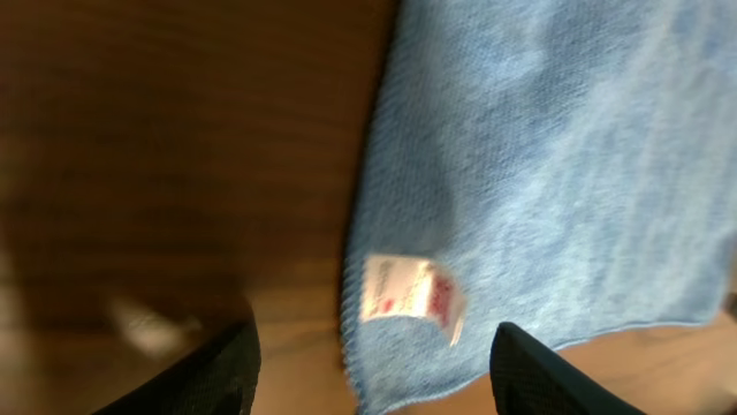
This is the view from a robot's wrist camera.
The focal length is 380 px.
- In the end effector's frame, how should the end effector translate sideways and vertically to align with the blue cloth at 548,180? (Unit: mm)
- It's 66 millimetres to the right and 21 millimetres up.
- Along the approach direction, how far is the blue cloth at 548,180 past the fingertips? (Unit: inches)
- About 2 inches along the axis.
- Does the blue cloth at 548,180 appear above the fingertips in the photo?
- Yes.
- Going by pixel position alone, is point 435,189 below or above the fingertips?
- Point 435,189 appears above the fingertips in the image.
